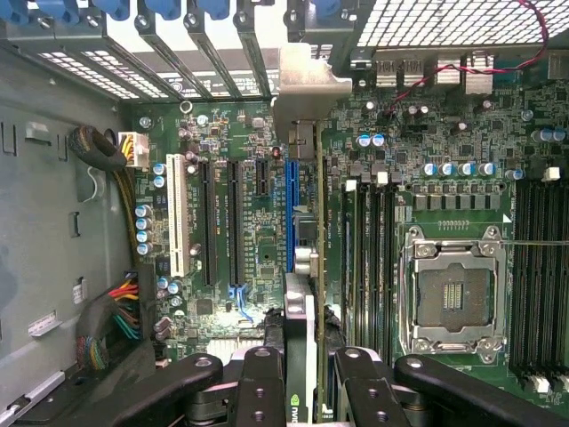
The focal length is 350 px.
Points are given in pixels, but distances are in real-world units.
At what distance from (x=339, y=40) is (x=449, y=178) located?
14.6 cm

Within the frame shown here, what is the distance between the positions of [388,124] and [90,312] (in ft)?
0.741

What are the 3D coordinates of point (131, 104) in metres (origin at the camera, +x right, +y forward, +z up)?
(-0.109, 0.250, 0.081)

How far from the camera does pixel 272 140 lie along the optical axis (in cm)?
25.0

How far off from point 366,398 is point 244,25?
0.139 m

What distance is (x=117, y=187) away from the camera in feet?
0.805

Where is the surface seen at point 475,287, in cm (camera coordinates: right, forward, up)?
(13.9, 25.2, -5.1)

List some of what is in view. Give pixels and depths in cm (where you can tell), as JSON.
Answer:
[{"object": "motherboard", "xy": [222, 132], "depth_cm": 25.1}, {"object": "gpu", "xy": [297, 302]}]

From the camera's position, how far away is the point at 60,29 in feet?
0.464

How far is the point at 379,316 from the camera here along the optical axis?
25.6 cm

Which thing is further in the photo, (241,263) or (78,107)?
(241,263)

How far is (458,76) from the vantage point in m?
0.215

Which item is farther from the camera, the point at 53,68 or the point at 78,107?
the point at 78,107

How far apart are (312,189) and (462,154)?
10.9 centimetres

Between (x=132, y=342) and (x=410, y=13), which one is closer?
(x=410, y=13)

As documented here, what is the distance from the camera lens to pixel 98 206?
0.222m

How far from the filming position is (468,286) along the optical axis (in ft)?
0.826

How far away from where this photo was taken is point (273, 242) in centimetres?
25.6
